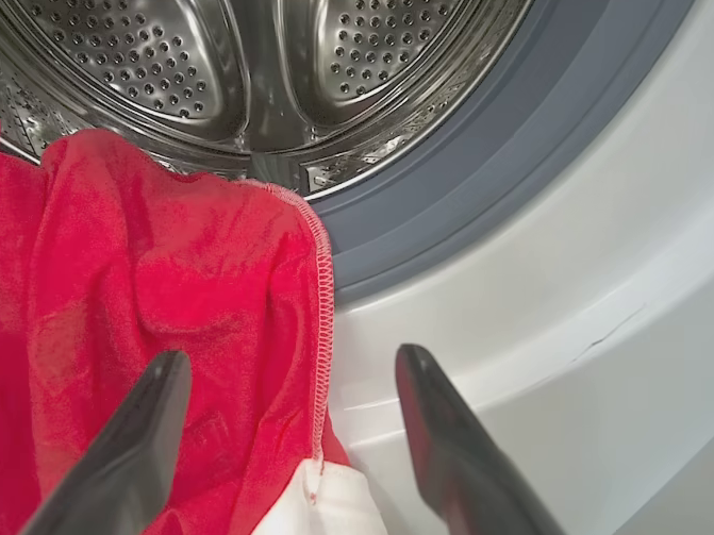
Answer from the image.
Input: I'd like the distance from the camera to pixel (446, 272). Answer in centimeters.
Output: 23.1 centimeters, roughly.
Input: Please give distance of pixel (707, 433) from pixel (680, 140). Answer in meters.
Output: 0.164 meters or so.
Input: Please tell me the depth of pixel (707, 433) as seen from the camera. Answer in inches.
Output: The depth is 10.5 inches.
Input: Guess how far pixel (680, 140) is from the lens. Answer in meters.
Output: 0.190 meters.
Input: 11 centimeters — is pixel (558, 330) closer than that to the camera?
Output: No.
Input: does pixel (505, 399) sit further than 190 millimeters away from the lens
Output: Yes.
